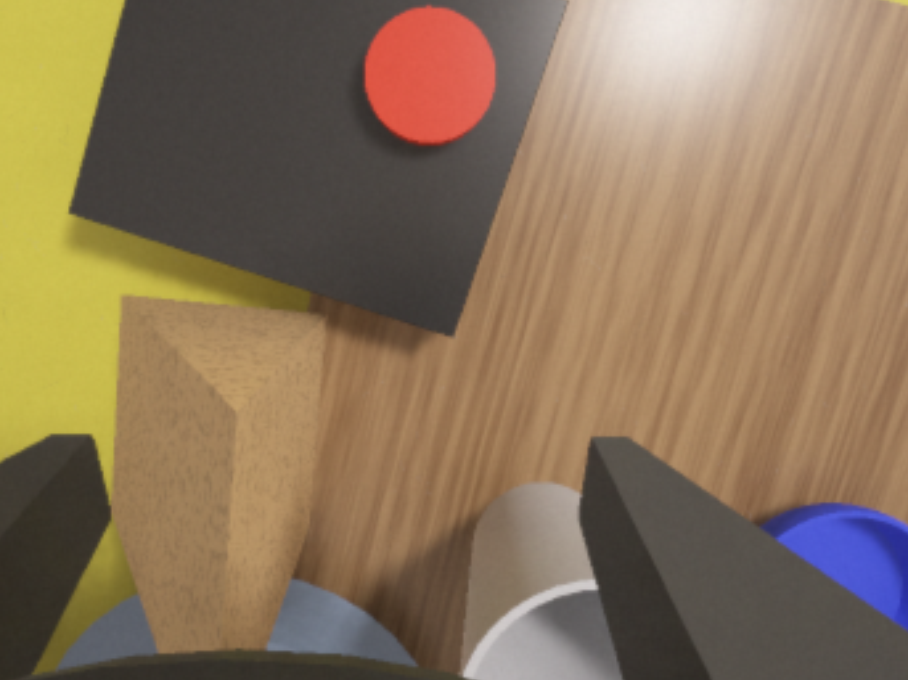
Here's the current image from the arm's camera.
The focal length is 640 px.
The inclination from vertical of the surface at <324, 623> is 77 deg.
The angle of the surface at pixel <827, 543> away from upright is 90 deg.
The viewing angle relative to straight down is 12 deg.
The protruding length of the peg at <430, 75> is 0.5 inches.
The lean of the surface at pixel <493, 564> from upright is 8 deg.
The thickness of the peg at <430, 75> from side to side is 1.7 inches.
